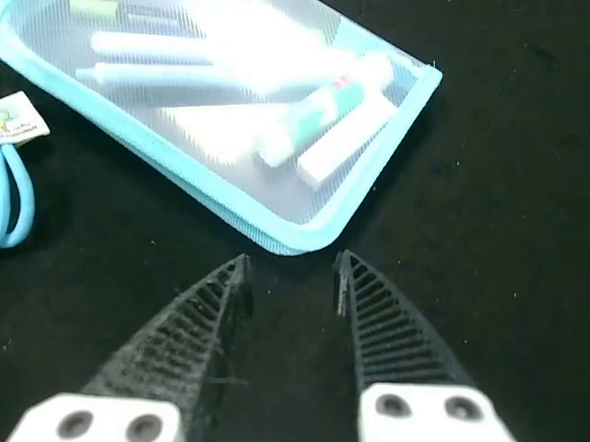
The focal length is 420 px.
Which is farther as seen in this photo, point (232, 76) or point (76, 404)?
point (232, 76)

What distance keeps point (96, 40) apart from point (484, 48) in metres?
0.23

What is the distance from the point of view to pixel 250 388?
186mm

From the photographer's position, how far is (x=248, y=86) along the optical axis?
0.788 ft

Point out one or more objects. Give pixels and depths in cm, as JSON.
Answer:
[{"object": "green-and-white tube", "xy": [313, 116], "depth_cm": 23.3}, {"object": "white stick", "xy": [347, 139], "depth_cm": 22.9}]

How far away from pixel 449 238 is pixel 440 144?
5.5 cm

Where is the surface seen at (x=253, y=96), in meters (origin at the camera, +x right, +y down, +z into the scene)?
(-0.021, -0.069, 0.238)

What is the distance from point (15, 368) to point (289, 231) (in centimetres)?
13.4

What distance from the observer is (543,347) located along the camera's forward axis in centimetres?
20.1

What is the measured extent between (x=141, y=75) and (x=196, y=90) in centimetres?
3.2

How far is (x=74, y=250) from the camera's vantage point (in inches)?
7.91

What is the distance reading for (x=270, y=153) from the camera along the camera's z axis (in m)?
0.22

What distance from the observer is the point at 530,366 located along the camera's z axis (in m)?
0.20

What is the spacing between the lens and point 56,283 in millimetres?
195

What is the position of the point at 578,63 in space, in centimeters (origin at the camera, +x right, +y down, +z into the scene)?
(17.9, -9.5, 25.8)

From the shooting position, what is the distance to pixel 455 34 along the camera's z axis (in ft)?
0.85

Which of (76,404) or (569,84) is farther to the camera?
(569,84)

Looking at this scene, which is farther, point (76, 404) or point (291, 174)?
point (291, 174)
